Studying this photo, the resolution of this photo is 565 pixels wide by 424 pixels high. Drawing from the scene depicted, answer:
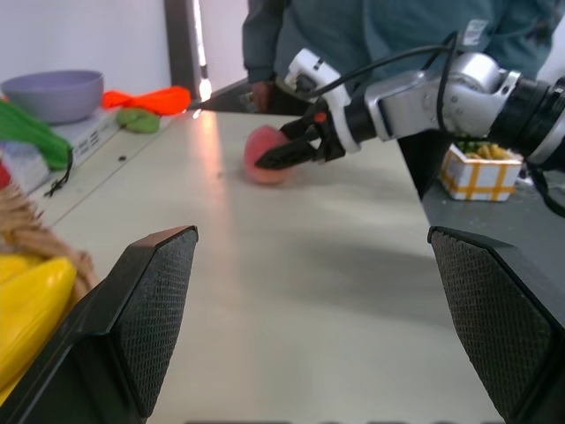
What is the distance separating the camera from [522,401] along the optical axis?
6.3cm

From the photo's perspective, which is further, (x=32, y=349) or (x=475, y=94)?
(x=475, y=94)

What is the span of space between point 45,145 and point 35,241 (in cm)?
31.6

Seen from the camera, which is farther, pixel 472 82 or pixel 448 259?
pixel 472 82

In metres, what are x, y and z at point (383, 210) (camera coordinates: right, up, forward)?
(0.111, 0.003, 0.387)

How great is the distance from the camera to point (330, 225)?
1.181 feet

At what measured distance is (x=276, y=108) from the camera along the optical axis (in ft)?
2.560

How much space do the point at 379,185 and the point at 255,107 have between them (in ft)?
1.478

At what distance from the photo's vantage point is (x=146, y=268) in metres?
0.069

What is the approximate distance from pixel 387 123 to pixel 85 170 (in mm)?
391

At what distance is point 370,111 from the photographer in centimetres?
35.3

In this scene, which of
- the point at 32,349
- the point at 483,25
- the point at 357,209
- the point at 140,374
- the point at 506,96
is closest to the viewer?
the point at 140,374

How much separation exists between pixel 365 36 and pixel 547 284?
2.128 ft

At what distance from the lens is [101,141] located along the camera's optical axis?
0.535 m

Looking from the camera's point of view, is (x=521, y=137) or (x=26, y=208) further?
(x=521, y=137)

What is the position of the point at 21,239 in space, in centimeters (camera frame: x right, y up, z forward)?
(-13.6, -1.4, 17.9)

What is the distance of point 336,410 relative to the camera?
199mm

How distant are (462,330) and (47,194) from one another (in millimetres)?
454

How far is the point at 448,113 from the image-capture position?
313 mm

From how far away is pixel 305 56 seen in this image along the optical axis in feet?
1.175

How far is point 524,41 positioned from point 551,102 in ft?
1.660

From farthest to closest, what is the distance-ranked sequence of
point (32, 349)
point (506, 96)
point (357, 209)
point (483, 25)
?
point (483, 25) > point (357, 209) > point (506, 96) > point (32, 349)

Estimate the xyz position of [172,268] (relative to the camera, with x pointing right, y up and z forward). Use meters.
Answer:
(-0.026, -0.013, 0.082)
